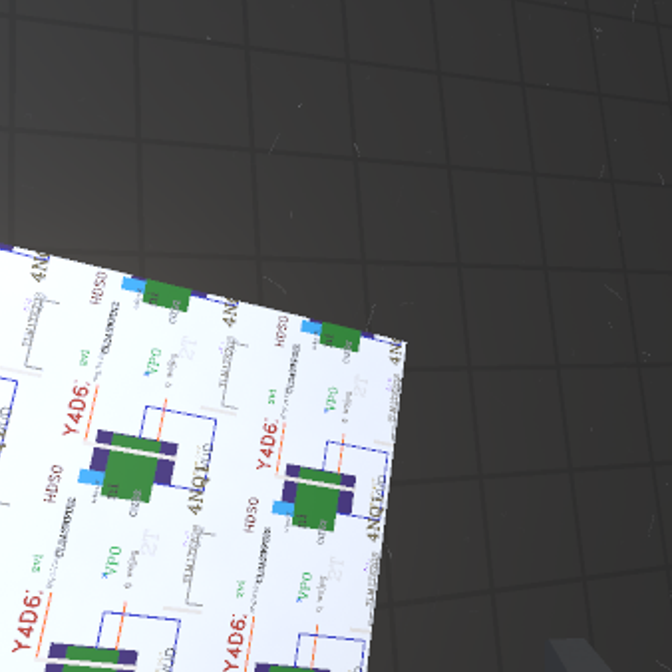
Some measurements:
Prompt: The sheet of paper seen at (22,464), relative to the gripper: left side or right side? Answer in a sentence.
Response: In this image, the sheet of paper seen at (22,464) sits on the gripper's left.

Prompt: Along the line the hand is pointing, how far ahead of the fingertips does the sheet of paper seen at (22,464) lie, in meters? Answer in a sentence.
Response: To be level with the sheet of paper seen at (22,464), the gripper must still advance 0.228 m.

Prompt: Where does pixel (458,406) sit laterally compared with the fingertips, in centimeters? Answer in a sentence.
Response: Seen from the wrist camera, pixel (458,406) is offset from the fingertips by 8.1 cm to the right.

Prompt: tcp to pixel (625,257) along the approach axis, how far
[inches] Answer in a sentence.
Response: The along-axis distance from the fingertips to pixel (625,257) works out to 15.0 in.

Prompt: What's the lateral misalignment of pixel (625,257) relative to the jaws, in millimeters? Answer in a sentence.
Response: Seen from the wrist camera, pixel (625,257) is offset from the fingertips by 193 mm to the right.

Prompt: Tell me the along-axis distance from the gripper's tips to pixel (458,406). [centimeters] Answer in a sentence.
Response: The axial distance from the jaws to pixel (458,406) is 30.9 cm.

